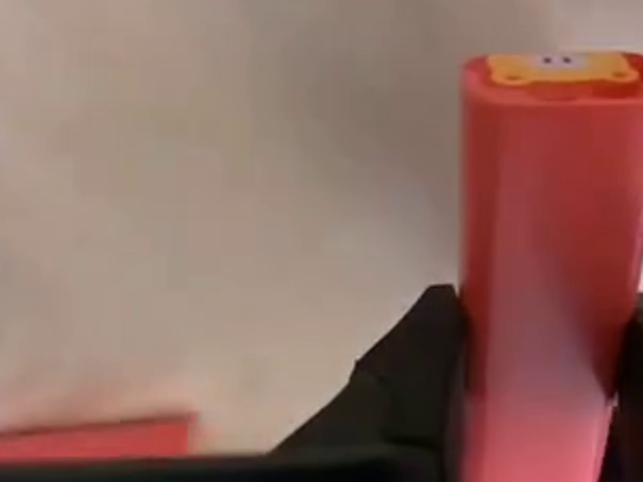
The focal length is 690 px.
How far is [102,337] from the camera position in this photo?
0.154 meters

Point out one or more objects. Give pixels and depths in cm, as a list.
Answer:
- red block [555, 259]: 7.8 cm

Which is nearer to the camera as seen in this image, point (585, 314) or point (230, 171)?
point (585, 314)

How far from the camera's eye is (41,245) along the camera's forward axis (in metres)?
0.140

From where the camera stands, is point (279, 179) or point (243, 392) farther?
point (243, 392)

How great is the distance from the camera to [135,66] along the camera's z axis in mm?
116

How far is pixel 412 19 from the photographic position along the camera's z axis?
0.350ft

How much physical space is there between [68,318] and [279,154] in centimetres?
5.9

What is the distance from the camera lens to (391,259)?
0.448ft

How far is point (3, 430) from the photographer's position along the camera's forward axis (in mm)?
174

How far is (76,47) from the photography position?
11.5 cm

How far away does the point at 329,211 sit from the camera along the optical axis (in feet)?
0.428

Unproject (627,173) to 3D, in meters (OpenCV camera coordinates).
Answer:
(0.034, -0.007, 0.071)

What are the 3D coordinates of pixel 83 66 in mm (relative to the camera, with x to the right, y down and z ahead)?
(-37, -28, 117)

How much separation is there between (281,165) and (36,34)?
4.2 centimetres

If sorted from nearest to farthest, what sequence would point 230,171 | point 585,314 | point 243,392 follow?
point 585,314
point 230,171
point 243,392

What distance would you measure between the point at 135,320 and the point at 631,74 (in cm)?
11.2

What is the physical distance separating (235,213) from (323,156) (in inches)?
0.82
